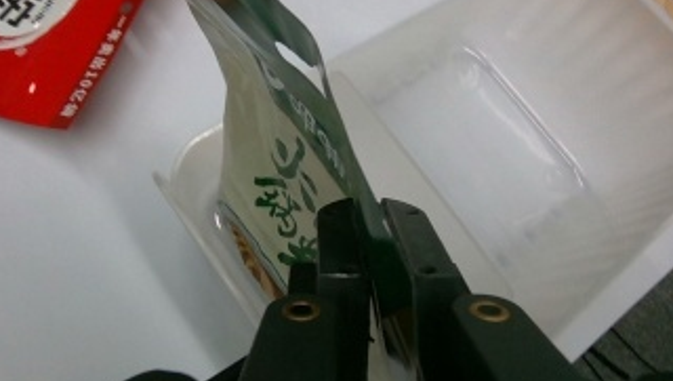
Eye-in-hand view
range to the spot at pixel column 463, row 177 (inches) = 10.8
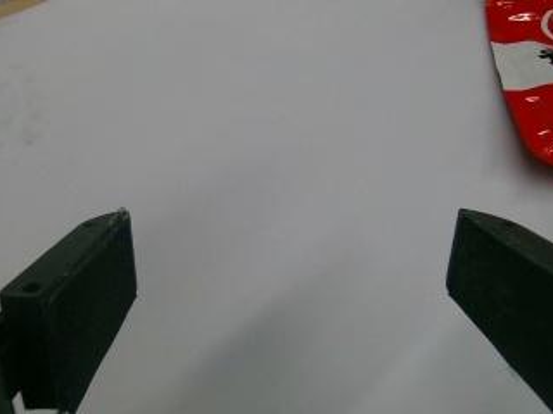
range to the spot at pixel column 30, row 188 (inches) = 7.7
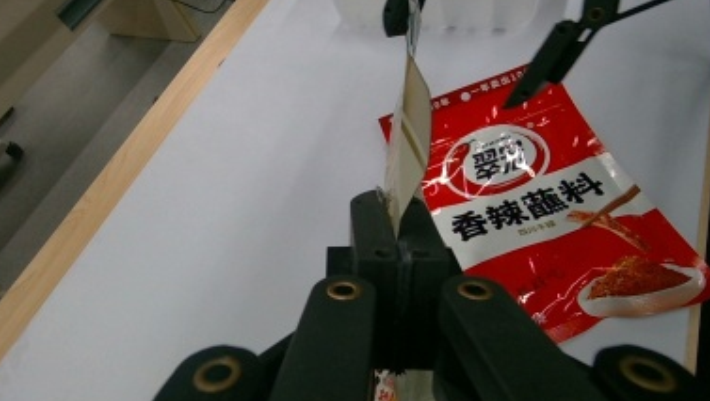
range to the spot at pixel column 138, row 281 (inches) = 14.7
